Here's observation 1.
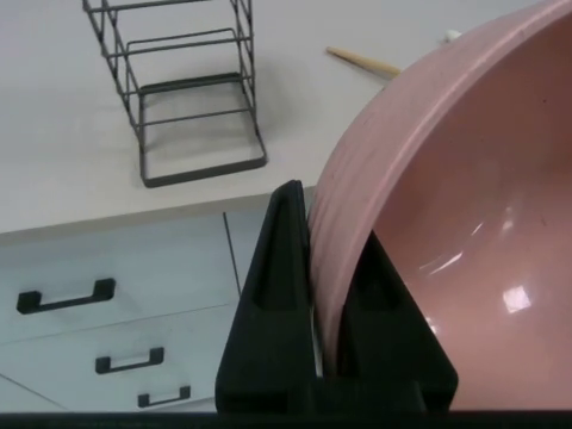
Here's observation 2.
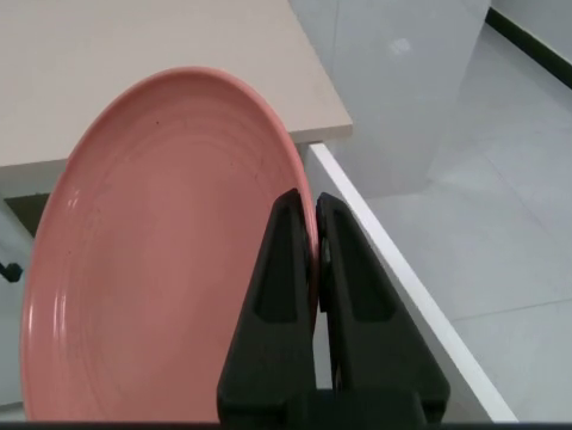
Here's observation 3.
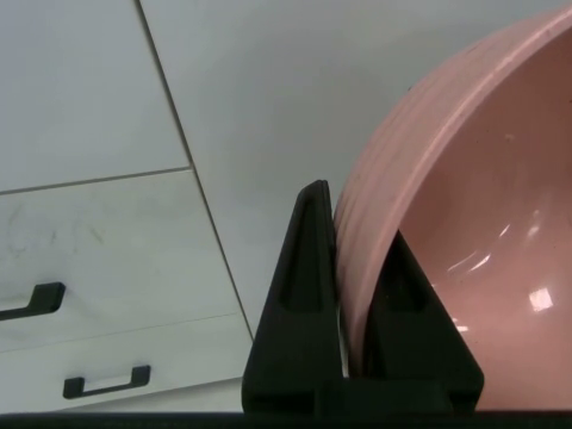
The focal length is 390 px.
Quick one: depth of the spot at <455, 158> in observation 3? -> 13.8 cm
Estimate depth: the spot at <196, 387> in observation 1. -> 71.6 cm
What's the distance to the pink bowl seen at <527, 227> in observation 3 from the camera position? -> 15.8 cm
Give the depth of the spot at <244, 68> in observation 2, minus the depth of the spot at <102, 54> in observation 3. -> 35.8 cm
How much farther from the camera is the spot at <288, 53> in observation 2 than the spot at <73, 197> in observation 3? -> 32.8 cm
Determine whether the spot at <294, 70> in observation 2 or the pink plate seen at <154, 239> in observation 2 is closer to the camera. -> the pink plate seen at <154, 239> in observation 2
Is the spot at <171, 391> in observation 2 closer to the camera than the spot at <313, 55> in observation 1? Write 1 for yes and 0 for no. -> 1
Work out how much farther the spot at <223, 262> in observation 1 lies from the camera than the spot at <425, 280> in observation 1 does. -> 22.9 cm
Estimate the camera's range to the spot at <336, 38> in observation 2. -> 96.4 cm
